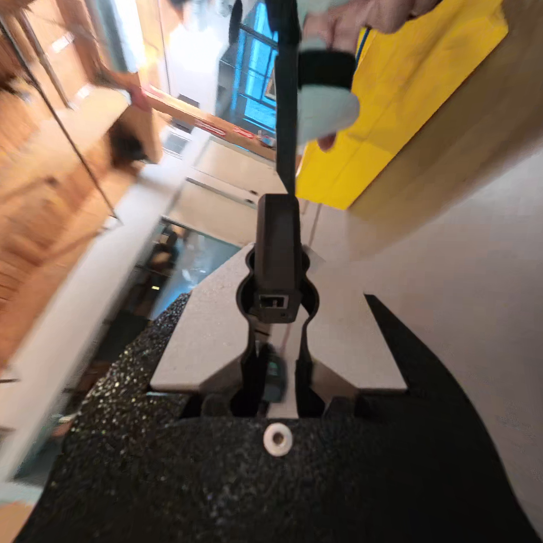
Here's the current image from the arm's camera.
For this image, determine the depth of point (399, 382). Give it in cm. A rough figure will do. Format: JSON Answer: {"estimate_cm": 6}
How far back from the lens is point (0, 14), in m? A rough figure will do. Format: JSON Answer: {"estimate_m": 1.79}
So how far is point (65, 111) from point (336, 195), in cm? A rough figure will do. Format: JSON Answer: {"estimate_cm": 405}
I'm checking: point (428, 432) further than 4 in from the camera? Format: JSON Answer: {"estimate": false}
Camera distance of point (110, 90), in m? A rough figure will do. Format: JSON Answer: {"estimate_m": 3.24}
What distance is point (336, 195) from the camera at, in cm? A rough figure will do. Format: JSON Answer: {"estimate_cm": 41}
